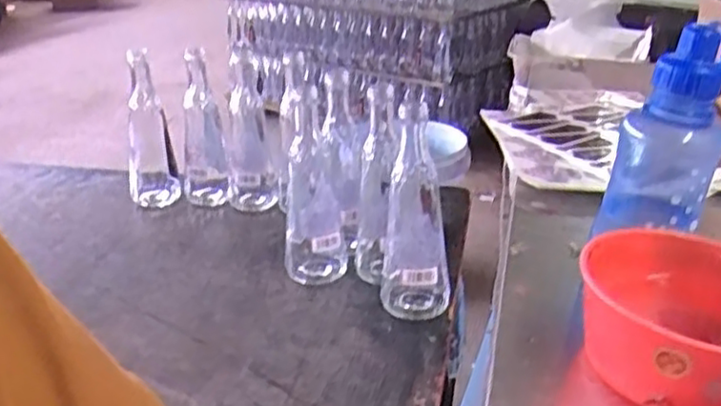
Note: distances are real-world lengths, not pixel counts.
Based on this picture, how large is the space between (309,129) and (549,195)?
31.7 cm

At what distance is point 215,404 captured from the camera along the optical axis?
595mm

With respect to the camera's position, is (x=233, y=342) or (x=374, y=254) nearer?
(x=233, y=342)

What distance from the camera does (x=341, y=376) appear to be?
615 mm

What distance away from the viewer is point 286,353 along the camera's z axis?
0.65m

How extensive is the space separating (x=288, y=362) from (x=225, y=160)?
1.307ft

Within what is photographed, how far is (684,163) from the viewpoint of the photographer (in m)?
0.72

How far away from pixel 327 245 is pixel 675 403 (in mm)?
371

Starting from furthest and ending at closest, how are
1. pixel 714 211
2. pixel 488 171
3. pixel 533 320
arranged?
pixel 488 171 > pixel 714 211 > pixel 533 320

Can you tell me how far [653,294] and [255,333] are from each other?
0.37 meters

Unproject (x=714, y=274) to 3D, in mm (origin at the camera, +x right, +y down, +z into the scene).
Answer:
(316, 63, 627)

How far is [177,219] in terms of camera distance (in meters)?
0.97

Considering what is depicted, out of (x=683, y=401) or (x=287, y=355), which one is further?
(x=287, y=355)

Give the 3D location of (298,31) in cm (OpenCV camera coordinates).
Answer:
(-22.8, -62.4, 256.3)

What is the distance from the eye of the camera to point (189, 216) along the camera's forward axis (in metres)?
0.97

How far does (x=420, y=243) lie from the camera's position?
0.67 meters

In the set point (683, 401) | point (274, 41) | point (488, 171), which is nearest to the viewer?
point (683, 401)

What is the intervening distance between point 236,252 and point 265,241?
0.04 metres

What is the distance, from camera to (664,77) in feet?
2.19

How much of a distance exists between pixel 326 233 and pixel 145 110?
0.37 metres

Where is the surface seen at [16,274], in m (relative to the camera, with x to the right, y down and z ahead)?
(-0.123, 0.026, 0.251)

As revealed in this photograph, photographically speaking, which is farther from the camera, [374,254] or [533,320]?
[374,254]

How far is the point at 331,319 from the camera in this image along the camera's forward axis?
70.0 centimetres
